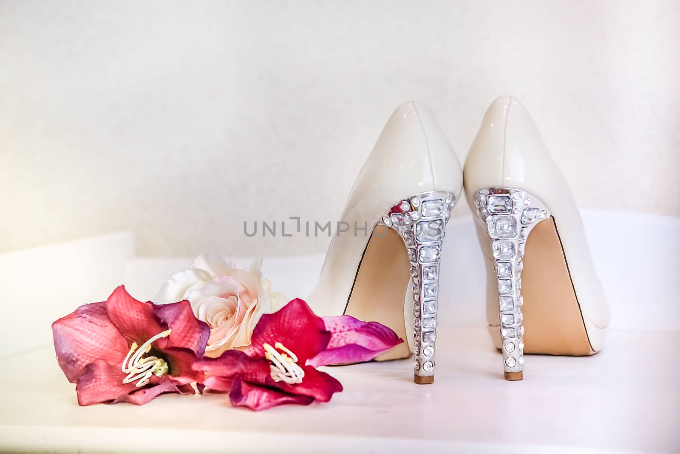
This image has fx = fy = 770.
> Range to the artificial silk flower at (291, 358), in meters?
0.490 meters
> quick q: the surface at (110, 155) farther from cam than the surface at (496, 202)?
yes
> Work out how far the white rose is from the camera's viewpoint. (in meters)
0.574 meters
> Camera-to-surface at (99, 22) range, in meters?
0.806 meters
